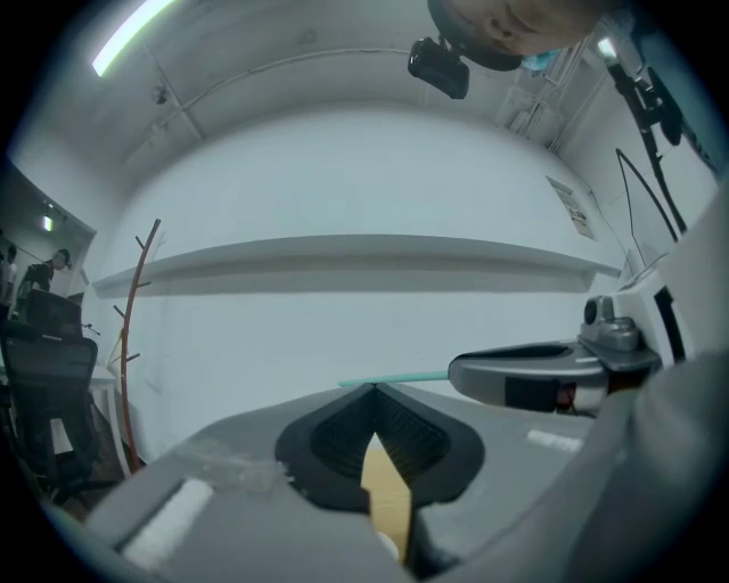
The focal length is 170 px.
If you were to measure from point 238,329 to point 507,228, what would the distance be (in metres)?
1.210

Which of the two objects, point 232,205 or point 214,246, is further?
point 232,205

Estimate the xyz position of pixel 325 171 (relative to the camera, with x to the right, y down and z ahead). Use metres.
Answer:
(-0.192, -0.556, 0.678)

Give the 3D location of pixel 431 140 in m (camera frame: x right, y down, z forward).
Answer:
(0.377, -0.902, 0.784)

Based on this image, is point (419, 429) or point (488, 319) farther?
point (488, 319)

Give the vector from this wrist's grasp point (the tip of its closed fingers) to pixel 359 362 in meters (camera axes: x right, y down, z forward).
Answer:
(-0.036, 0.194, 0.472)

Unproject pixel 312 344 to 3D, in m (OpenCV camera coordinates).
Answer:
(-0.200, 0.190, 0.600)

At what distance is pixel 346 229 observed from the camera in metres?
0.567

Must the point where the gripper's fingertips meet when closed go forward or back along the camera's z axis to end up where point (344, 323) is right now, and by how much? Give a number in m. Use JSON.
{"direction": "forward", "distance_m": 0.512}

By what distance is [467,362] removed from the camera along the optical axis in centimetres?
11.8

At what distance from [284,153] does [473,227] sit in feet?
3.412

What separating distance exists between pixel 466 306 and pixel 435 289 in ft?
0.483

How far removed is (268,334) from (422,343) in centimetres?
58.8

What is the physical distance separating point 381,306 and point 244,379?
0.620m

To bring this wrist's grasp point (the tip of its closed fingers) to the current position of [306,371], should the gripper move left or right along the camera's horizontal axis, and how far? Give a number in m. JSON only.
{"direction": "left", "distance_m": 0.226}

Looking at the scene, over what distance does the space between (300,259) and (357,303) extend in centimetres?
31.5

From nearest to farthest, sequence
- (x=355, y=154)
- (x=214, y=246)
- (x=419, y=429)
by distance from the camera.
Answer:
(x=419, y=429)
(x=214, y=246)
(x=355, y=154)

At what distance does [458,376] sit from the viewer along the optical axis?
122 millimetres

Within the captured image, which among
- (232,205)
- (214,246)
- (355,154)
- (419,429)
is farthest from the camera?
(355,154)

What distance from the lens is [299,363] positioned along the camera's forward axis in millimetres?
579

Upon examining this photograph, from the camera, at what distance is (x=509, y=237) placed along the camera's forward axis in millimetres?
571

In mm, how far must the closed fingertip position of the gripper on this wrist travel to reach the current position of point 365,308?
530

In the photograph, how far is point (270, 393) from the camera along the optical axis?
0.543 meters

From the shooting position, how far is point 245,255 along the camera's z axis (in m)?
0.647

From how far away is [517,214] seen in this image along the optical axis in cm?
61.7

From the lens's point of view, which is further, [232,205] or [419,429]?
[232,205]

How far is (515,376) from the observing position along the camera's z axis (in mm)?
79
